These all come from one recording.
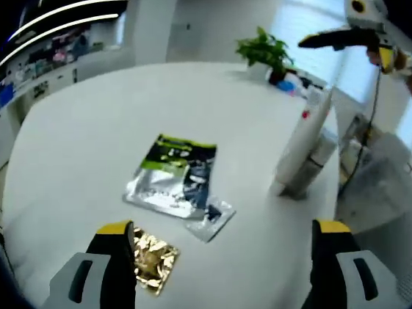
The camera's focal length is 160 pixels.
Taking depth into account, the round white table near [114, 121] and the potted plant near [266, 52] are 88.7 centimetres apart.
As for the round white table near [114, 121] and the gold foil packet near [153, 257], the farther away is the round white table.
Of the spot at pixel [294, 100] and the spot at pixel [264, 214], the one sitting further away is the spot at pixel [294, 100].
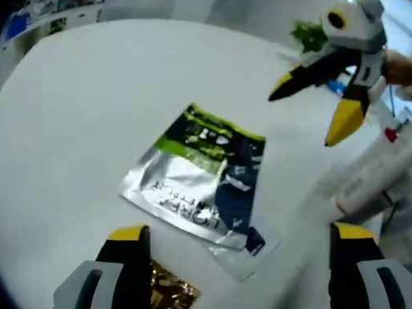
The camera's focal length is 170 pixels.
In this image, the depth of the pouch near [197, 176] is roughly 16.7 centimetres.
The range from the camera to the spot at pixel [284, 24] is 176.0 centimetres.
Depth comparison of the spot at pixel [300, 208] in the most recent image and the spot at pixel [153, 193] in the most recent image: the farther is the spot at pixel [300, 208] in the most recent image.
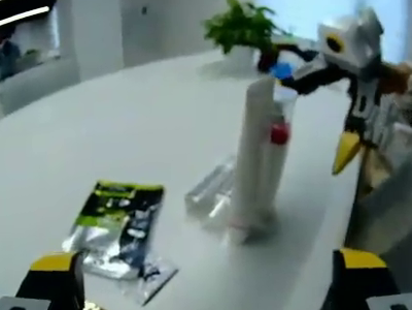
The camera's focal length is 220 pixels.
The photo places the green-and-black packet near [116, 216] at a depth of 27.1 centimetres.
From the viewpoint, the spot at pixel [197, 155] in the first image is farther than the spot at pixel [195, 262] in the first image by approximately 13.2 centimetres.
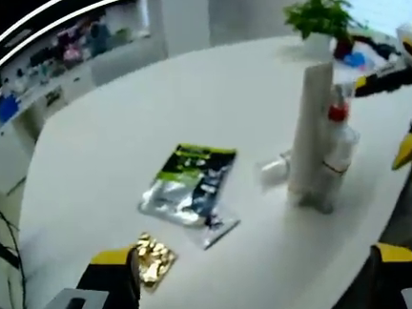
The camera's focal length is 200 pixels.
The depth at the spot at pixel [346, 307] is 13.1 centimetres.
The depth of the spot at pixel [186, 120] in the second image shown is 21.4 centimetres.
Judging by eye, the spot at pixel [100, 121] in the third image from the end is 18.0 centimetres from the camera.
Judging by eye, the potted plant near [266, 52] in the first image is 74.0 centimetres from the camera.
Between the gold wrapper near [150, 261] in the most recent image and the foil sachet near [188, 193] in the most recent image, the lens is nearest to the gold wrapper.
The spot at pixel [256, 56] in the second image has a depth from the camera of 56.9 centimetres.
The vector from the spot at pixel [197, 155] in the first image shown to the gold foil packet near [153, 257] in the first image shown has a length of 18.2 centimetres.
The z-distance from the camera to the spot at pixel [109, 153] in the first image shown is 24.9 centimetres.
